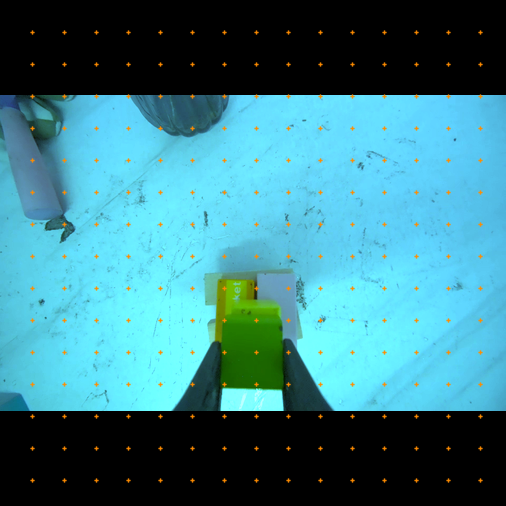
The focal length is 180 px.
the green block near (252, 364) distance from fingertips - 1 cm
